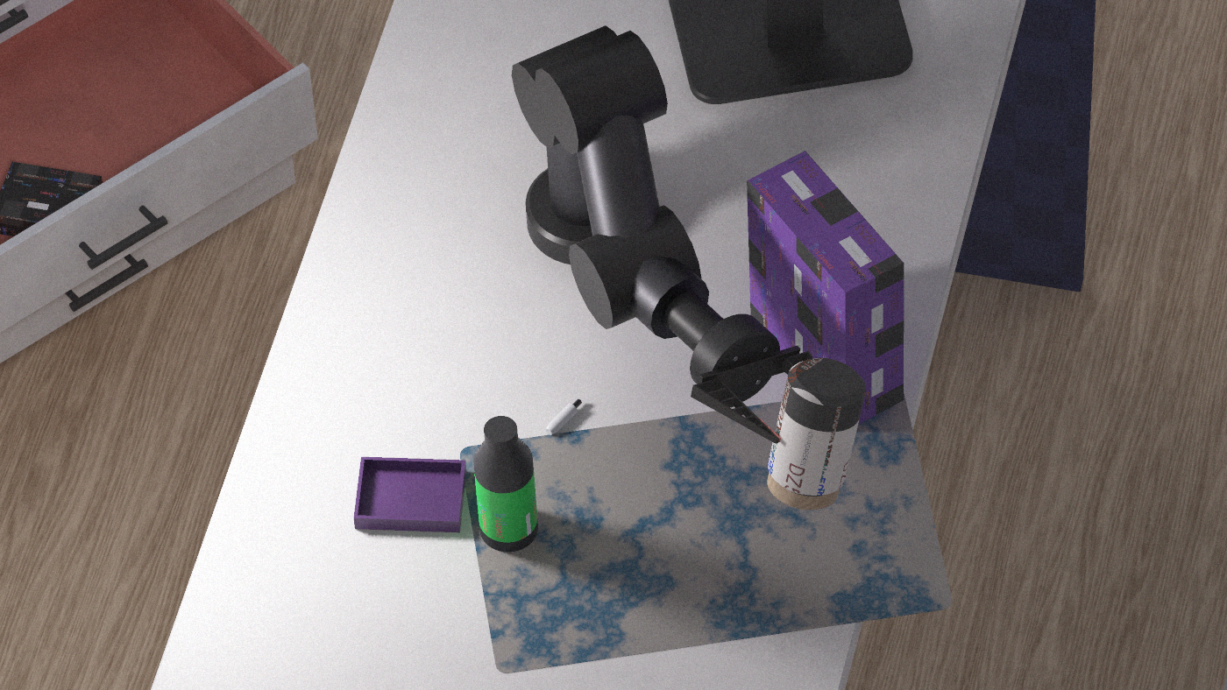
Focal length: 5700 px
Question: i need the depth for the plug @ 563,417
(Unit: feet)
Answer: 17.3

Question: i need the depth for the tray @ 410,494
(Unit: feet)
Answer: 17.1

Question: i need the depth for the bottle @ 505,488
(Unit: feet)
Answer: 16.8

Question: i need the depth for the box @ 826,278
(Unit: feet)
Answer: 16.8

Question: i need the depth for point 593,252
(Unit: feet)
Answer: 16.9

Question: i need the depth for point 366,521
(Unit: feet)
Answer: 17.0

Question: closest to cam between point 702,482 and point 942,341?
Answer: point 702,482

